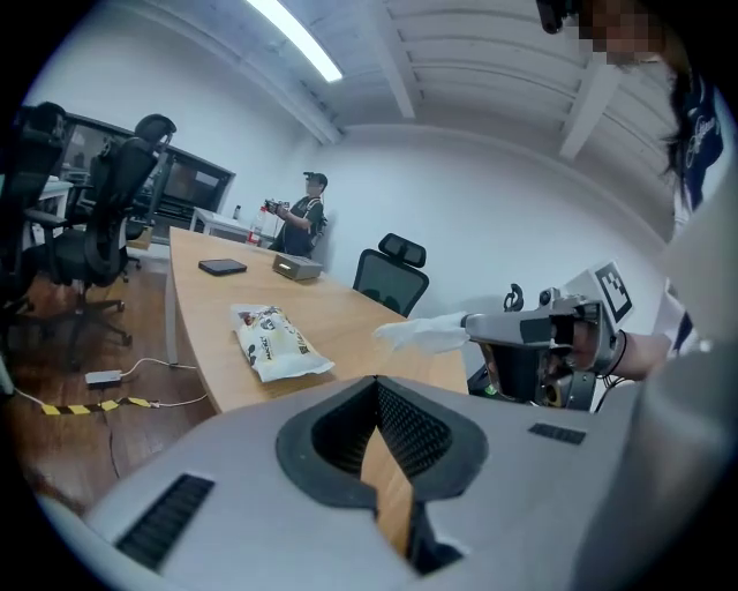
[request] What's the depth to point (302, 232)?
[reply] 1.63 meters
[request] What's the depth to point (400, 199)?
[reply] 1.68 meters
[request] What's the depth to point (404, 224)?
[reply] 1.67 meters
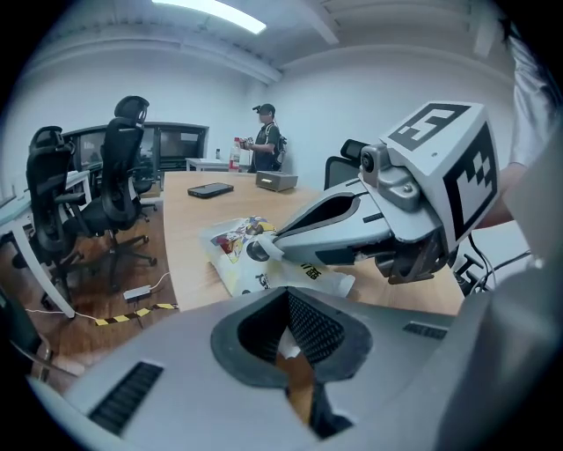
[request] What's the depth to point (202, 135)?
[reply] 2.08 meters
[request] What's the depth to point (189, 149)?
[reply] 2.24 meters
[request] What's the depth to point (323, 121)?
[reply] 1.41 meters
